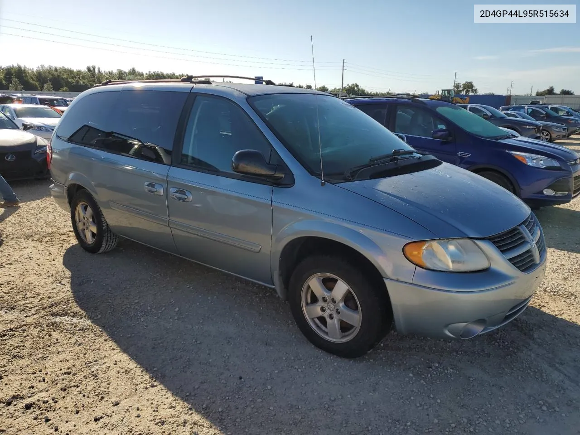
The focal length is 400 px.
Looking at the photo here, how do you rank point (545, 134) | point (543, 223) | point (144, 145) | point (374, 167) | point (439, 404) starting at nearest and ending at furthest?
point (439, 404), point (374, 167), point (144, 145), point (543, 223), point (545, 134)

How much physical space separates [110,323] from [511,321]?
3.21 m

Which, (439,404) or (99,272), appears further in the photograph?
(99,272)

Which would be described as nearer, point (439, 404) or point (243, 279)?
point (439, 404)

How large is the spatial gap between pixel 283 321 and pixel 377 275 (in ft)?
3.54

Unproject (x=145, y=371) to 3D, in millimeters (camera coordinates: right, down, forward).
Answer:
(-957, 1020, 2686)

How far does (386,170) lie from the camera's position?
2992 millimetres

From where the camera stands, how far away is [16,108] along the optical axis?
1238 cm

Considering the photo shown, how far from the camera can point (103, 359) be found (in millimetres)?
2801

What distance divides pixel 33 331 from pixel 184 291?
1206 millimetres

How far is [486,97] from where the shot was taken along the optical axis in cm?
4569

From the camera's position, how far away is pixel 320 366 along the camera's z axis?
2717 millimetres

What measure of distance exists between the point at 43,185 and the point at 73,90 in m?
54.6

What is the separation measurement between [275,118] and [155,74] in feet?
186

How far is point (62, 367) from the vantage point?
107 inches

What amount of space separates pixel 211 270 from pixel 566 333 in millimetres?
3131

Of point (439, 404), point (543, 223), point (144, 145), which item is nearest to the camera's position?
point (439, 404)

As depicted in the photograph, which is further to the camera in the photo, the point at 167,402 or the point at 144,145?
the point at 144,145

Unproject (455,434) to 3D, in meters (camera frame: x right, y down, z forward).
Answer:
(0.89, 1.17, 2.18)

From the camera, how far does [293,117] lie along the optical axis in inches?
128

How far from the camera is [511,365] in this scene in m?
2.74

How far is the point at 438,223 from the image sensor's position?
7.86 feet

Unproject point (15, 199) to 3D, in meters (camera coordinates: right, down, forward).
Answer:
(-4.36, -0.28, 6.43)
